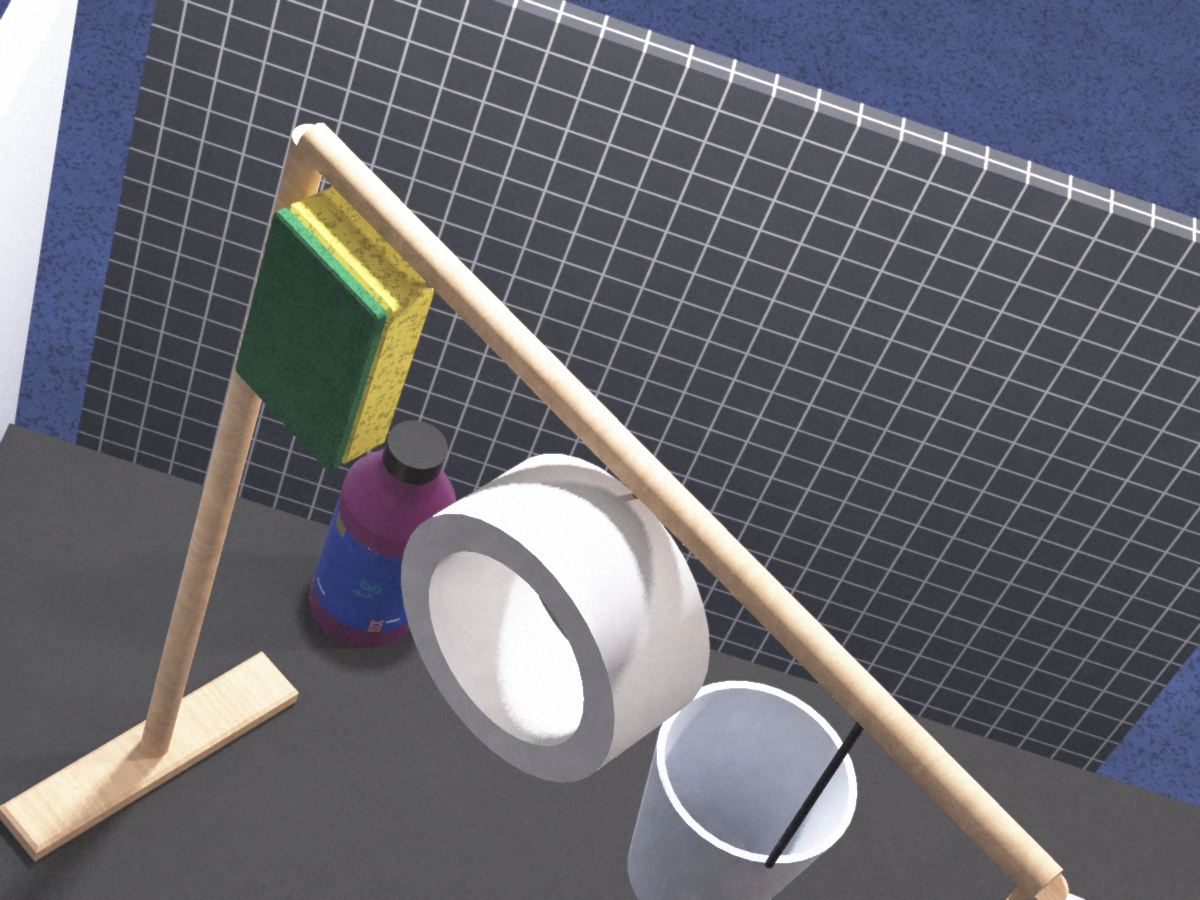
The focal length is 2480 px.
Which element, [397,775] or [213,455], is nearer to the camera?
[213,455]

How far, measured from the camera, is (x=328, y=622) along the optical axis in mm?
1291

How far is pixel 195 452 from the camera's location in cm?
175.0

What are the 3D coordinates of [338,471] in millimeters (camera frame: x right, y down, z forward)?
(-183, 15, 1737)

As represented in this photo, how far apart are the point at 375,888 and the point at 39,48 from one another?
0.434m

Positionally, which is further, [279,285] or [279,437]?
[279,437]

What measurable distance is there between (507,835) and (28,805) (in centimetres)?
23.8

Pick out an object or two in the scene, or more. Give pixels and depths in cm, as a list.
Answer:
- bottle (378, 535): 122.5 cm
- cup (737, 796): 96.9 cm

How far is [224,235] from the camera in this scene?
5.201 ft

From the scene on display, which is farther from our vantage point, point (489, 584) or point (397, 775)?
point (397, 775)

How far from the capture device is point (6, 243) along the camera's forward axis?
1.136 metres

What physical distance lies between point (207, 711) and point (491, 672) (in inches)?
14.69

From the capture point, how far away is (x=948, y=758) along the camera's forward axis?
79.4 cm

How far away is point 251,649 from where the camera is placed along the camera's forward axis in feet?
4.191

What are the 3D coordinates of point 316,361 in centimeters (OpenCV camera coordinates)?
(-10.4, -3.2, 90.8)

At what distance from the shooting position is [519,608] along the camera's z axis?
91.2 centimetres

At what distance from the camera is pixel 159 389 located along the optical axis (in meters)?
1.707

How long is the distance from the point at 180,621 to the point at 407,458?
0.483 feet
